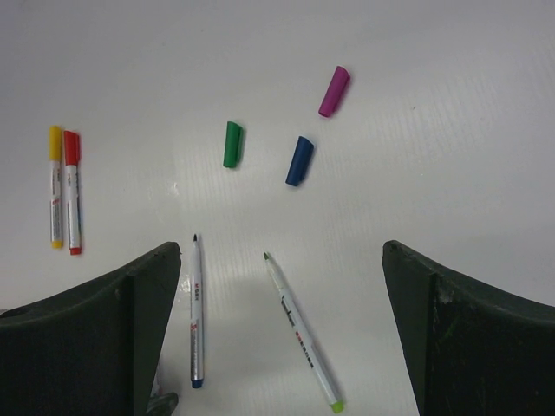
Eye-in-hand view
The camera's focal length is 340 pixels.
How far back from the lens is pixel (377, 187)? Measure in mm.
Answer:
About 270 mm.
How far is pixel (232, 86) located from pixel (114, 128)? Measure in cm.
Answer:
About 14.5 cm.
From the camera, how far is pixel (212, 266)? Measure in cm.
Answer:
About 31.0 cm.
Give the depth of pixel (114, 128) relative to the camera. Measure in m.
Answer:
About 0.369 m.
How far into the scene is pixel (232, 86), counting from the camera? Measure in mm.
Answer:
About 326 mm.
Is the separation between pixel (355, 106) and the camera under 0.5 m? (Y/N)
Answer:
Y.
